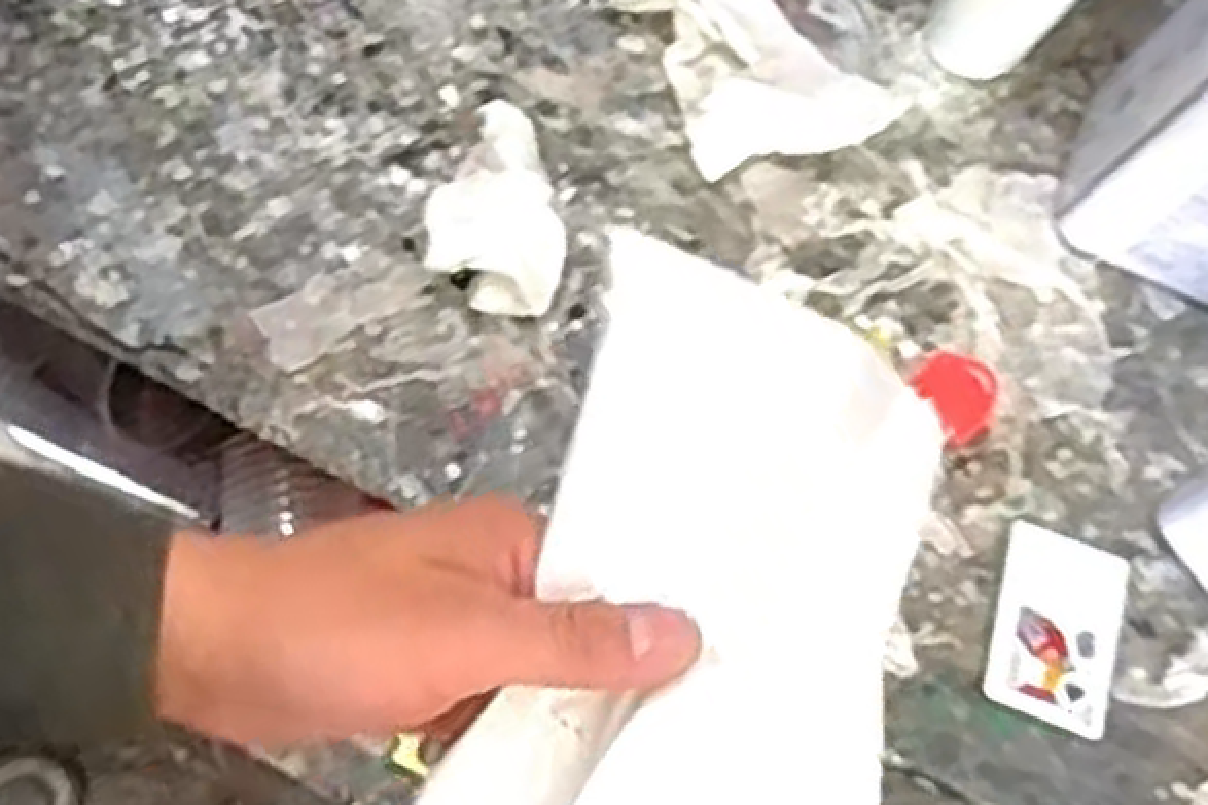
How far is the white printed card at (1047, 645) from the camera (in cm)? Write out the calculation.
Endpoints: (1070, 538), (1039, 722)
Actual size ≈ 8.5 cm
Size in the image = √((1070 − 1039)² + (722 − 538)²) = 187 px
Focal length ≈ 1480 px
Depth = focal length × actual size / size in the image = 1480 × 8.5 / 187 = 67.3 cm
